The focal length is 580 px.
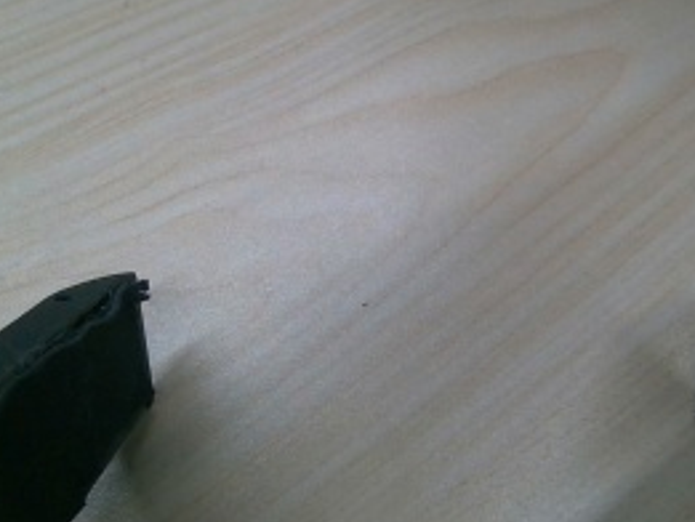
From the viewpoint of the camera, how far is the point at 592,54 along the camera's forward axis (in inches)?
5.10

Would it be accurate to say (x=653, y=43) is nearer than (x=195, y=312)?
No

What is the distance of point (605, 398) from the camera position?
3.74 inches

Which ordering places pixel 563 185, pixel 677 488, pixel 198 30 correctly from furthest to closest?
pixel 198 30
pixel 563 185
pixel 677 488

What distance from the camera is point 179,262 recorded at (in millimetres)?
111

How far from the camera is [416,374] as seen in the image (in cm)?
9.9

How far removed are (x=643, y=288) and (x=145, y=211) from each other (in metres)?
0.096

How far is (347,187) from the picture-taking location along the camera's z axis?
0.116 meters

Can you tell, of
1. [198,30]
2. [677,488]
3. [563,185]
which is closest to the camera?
[677,488]

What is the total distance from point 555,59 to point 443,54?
2.5 centimetres

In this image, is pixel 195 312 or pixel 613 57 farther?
pixel 613 57

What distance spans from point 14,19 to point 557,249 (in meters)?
0.137

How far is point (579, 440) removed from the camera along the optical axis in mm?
92

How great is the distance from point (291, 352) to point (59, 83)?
8.4cm

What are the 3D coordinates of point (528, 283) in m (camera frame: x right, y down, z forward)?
(0.033, 0.004, 0.105)

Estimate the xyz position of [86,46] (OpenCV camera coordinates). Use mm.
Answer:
(-60, -50, 138)

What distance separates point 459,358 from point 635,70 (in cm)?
8.0

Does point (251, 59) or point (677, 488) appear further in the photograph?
point (251, 59)

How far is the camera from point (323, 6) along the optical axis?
140mm

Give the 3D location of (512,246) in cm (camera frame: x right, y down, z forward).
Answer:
(3.1, -0.3, 10.9)

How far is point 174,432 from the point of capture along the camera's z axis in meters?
0.096

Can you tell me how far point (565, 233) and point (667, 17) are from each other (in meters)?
0.067

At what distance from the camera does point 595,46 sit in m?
0.131
